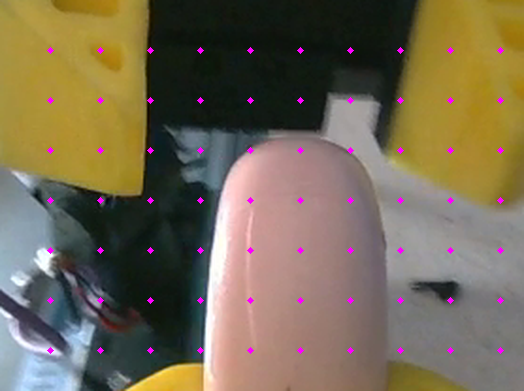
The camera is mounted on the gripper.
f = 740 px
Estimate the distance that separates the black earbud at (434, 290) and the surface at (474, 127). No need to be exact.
Close to 15 inches.

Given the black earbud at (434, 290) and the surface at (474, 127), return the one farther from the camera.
The black earbud at (434, 290), I'd say.

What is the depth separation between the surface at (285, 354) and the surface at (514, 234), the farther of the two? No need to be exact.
That's about 17 inches.

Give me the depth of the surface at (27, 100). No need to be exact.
Maybe 5 inches.

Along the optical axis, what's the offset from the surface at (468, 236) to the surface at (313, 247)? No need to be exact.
Depth difference is -18 inches.

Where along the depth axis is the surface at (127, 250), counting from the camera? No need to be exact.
About 19 inches.

